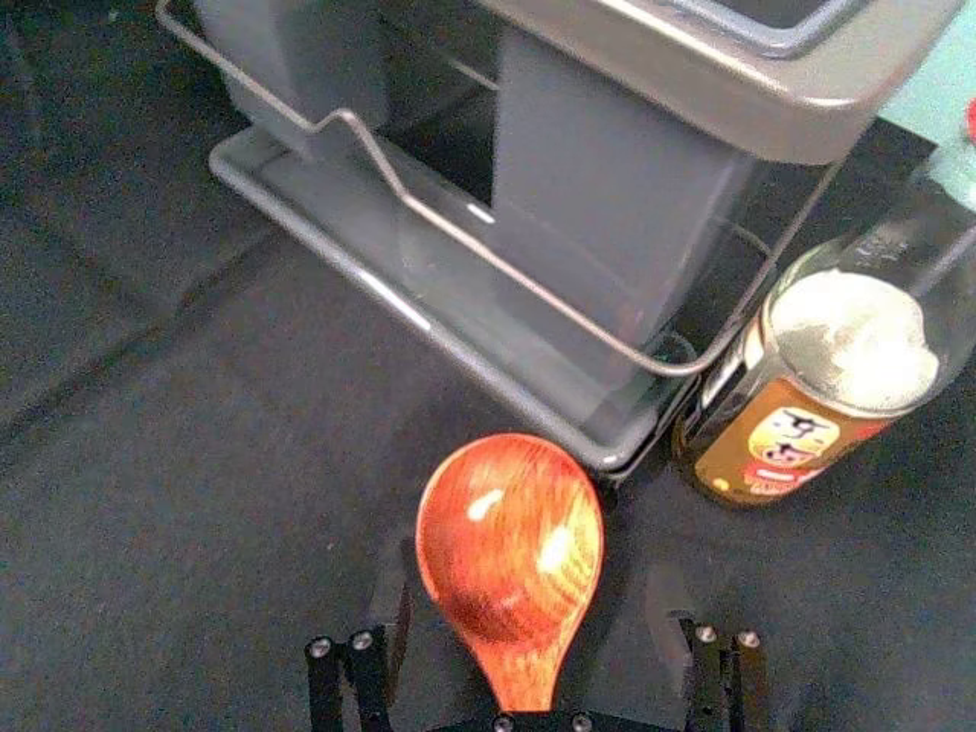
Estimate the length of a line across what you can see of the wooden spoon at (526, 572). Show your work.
Actual size ≈ 5.7 cm
Endpoints: (418, 572), (601, 572)
Size in the image = 601 − 418 = 183 px
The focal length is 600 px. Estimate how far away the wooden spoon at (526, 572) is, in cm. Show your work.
Distance from the camera = focal length × actual size ÷ size in the image = 600 × 5.7 ÷ 183 = 18.7 cm
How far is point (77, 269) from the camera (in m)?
0.251
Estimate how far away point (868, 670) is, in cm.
20.3
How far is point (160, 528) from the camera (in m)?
0.213
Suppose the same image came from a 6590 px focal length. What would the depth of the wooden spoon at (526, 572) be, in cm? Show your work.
Distance from the camera = focal length × actual size ÷ size in the image = 6590 × 5.7 ÷ 183 = 205.3 cm
